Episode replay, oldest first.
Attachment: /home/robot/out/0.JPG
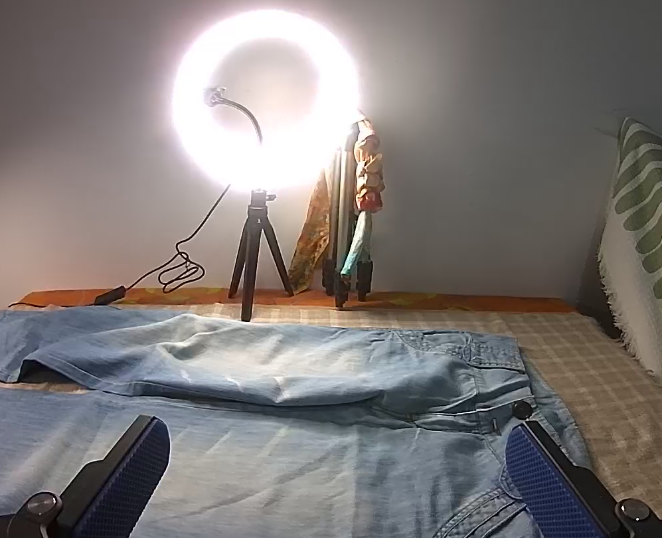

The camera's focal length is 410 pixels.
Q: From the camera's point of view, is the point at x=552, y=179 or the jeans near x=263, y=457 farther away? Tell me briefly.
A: Probably the point at x=552, y=179.
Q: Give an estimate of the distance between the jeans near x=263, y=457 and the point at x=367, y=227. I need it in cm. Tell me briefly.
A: Approximately 39.1 centimetres.
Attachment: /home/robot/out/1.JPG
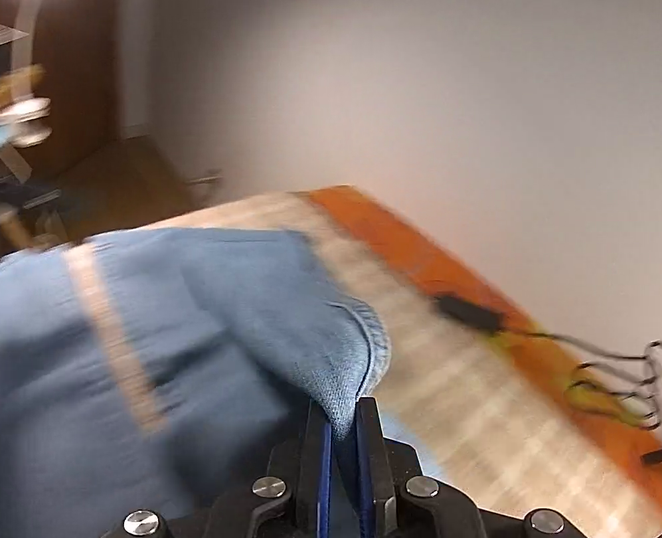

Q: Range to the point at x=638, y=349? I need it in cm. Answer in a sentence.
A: It's roughly 32.2 centimetres from the lens.
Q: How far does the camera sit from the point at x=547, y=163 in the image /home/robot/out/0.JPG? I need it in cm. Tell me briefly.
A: Estimated at 69.5 centimetres.
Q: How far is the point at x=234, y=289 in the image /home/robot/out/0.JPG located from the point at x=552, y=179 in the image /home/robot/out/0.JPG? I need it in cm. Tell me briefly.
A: Roughly 64.4 centimetres.
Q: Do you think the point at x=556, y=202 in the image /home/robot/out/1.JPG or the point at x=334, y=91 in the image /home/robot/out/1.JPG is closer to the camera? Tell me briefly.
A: The point at x=556, y=202 in the image /home/robot/out/1.JPG, it seems.
